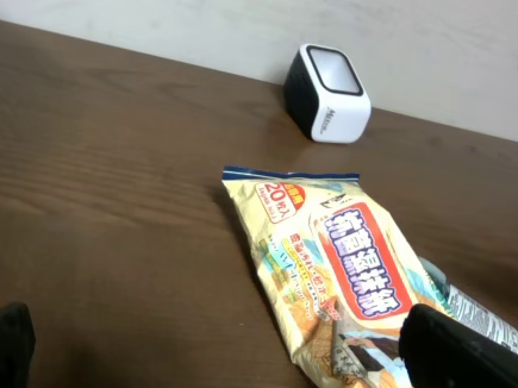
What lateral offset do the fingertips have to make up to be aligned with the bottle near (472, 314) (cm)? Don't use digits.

right by eighteen centimetres

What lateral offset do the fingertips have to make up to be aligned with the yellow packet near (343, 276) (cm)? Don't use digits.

right by nine centimetres

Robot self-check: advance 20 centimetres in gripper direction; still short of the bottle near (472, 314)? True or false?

false

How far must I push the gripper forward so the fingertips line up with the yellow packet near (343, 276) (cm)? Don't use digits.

fourteen centimetres

